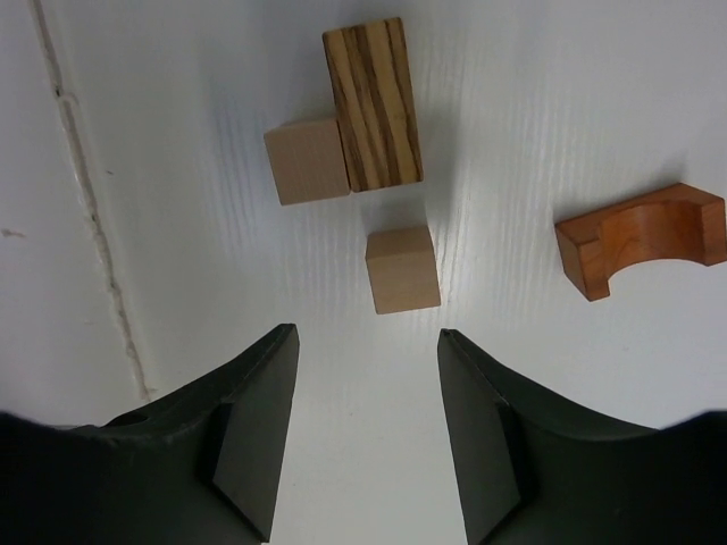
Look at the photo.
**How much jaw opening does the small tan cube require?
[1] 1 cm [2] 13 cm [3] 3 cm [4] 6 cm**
3

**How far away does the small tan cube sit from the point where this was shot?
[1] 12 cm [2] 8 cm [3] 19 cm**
3

